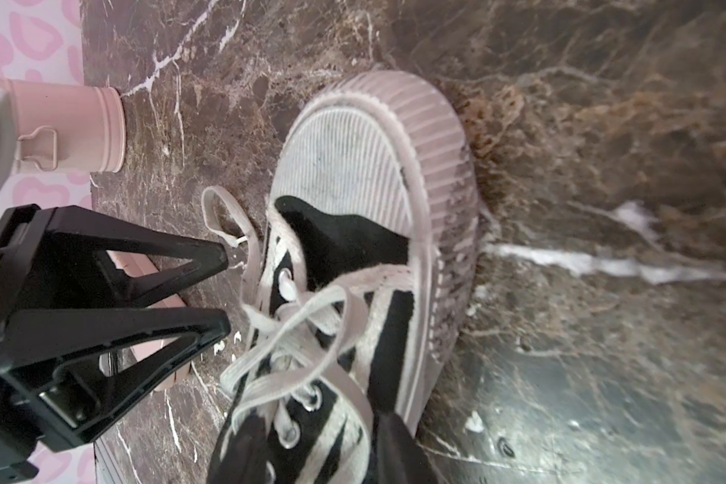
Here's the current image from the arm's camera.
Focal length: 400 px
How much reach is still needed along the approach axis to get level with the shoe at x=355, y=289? ~1.8 inches
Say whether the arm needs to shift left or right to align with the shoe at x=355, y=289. Right
